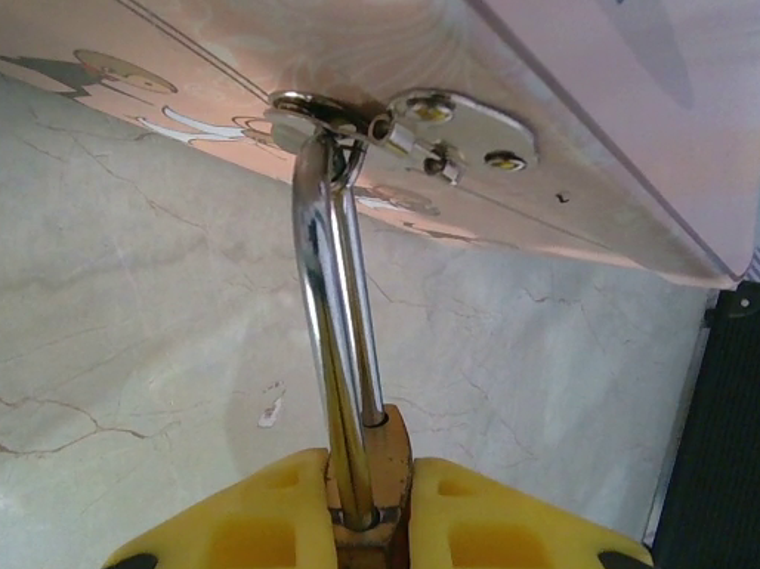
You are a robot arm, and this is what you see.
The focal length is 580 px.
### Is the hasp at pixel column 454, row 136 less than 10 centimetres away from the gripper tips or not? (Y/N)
Y

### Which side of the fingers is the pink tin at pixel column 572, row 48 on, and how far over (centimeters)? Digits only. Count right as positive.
2.0

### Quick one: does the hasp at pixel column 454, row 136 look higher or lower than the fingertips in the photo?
higher

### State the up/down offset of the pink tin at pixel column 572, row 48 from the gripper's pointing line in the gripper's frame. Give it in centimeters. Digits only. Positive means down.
-6.7

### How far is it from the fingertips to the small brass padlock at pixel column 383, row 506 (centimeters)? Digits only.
1.8

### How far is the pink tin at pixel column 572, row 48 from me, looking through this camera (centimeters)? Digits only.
6.1

